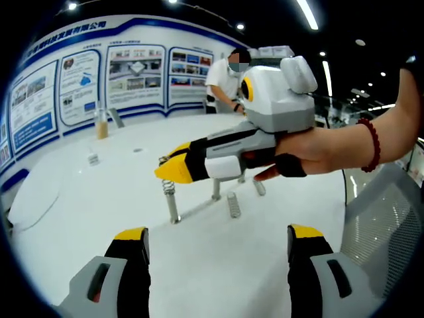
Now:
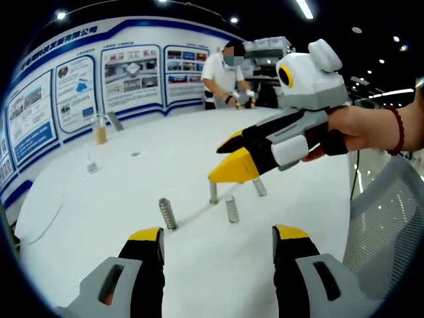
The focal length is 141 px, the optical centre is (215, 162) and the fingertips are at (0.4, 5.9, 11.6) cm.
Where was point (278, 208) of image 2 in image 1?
[277, 207]
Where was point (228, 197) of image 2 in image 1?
[229, 194]
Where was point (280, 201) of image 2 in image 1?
[279, 200]
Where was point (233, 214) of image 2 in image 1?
[234, 210]
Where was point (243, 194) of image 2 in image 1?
[244, 192]
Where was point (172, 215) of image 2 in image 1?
[175, 208]
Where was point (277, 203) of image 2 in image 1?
[276, 202]
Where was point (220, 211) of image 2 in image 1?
[221, 207]
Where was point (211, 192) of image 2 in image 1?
[214, 188]
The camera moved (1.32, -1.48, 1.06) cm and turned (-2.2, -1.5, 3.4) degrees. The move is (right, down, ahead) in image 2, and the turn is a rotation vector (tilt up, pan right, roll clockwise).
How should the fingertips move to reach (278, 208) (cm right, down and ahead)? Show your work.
Same point in image 1: (277, 207)
Lens distortion: too large to triangulate
Depth by eye ≈ 22.1 cm
Right of the camera ≈ 11.1 cm
Down from the camera ≈ 8.1 cm
Offset = (right, down, depth) − fingertips = (11.1, 8.1, 22.1) − (0.4, 5.9, 11.6) = (10.7, 2.2, 10.5) cm
Between the fingers? no
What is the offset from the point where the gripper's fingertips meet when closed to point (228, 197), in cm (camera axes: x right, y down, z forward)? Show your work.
Same point in image 1: (229, 194)
Lens distortion: small
Corrected for the turn = (229, 194) rotated by (2.2, 1.5, -3.4) degrees = (234, 187)
Shift in y = 187 − 197 = -10 px
Pixels from centre = 187 − 162 = 25 px
Depth = (focal length × move down − pixels from centre × move ahead) / shift = (141 × (-1.48) − 25 × 1.06) / (-10) = (-208.68 − 26.5) / (-10) = -235.18 / (-10) = 23.5 cm
Right of the camera ≈ 2.2 cm
Down from the camera ≈ 6.1 cm
Offset = (right, down, depth) − fingertips = (2.2, 6.1, 23.5) − (0.4, 5.9, 11.6) = (1.8, 0.2, 11.9) cm
Between the fingers? no
